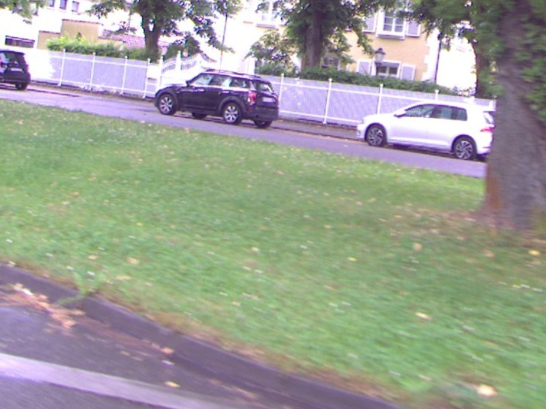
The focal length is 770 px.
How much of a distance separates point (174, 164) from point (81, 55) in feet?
84.4

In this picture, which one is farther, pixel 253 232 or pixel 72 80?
pixel 72 80

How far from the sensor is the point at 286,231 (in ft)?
24.4

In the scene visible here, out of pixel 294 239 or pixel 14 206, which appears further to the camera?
pixel 14 206

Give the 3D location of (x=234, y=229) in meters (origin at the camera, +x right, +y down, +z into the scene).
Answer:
(-0.35, 0.22, 7.57)

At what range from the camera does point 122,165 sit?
10848 mm

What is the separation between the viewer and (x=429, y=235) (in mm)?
7350

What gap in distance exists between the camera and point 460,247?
7.15 metres

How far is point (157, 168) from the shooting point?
10.7 m

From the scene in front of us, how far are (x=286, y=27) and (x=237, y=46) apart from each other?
30.5 feet

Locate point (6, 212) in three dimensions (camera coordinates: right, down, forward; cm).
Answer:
(-250, 5, 773)

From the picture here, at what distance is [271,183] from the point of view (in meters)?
9.95

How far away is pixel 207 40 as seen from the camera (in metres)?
37.2

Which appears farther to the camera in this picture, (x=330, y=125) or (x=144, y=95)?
(x=144, y=95)

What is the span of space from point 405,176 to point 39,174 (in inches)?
225

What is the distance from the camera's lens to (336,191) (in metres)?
9.63

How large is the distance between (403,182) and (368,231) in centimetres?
419

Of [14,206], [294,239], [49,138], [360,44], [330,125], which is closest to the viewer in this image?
[294,239]

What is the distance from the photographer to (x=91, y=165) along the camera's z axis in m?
10.8

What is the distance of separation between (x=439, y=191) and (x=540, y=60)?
3727 millimetres

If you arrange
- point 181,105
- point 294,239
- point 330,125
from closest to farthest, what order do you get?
point 294,239 < point 181,105 < point 330,125

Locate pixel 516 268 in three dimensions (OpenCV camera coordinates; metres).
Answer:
(2.16, 0.55, 6.68)

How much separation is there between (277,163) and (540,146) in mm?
5368
